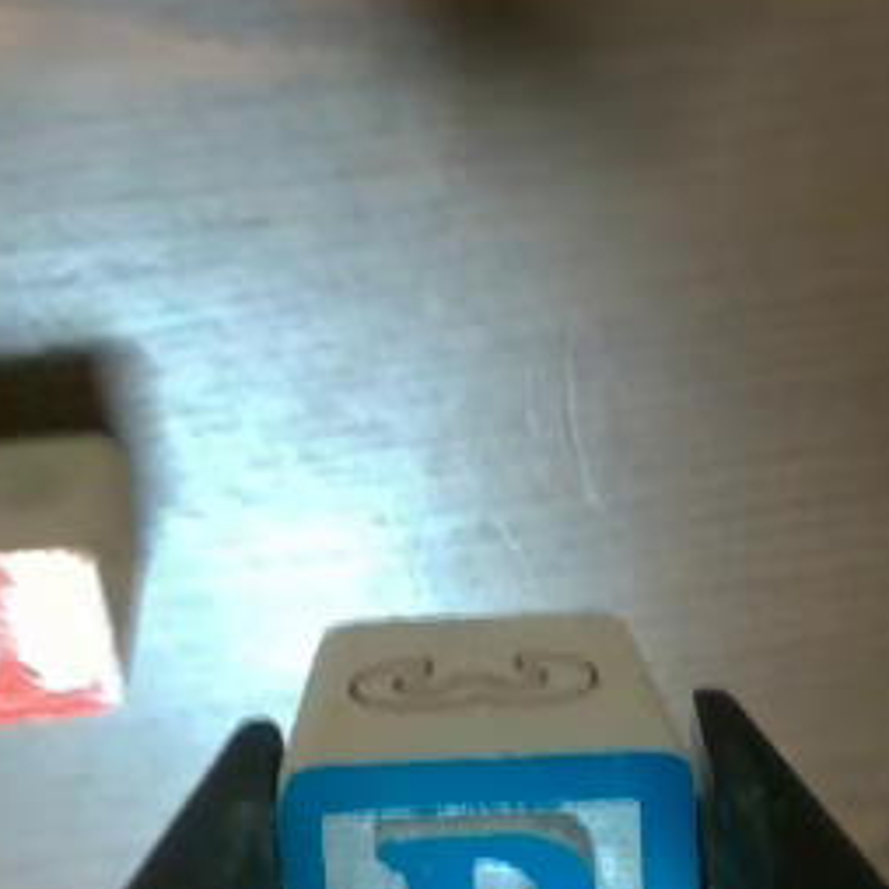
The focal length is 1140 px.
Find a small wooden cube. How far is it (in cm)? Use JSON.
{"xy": [484, 792], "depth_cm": 7.8}
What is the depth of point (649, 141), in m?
0.170
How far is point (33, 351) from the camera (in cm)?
17.3
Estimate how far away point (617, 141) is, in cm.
16.9
